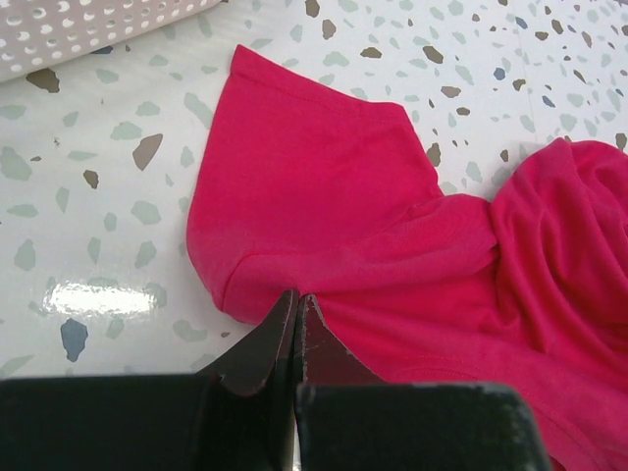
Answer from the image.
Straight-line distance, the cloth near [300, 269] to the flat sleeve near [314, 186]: 0.07m.
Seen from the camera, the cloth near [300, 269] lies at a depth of 0.21m.
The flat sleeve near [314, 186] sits 0.26m from the camera.
